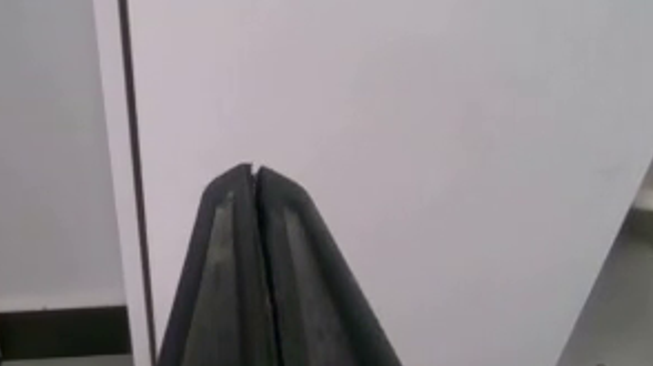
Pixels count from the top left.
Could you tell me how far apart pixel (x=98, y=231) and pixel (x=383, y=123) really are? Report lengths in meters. Around 0.394 m, point to point.
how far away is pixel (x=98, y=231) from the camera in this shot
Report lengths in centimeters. Depth: 62.4 cm.
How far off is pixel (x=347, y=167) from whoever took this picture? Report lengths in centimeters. I'd say 31.9 cm.
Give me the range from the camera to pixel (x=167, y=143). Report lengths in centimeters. Depth: 29.4 cm.
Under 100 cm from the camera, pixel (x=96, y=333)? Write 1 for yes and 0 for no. 1
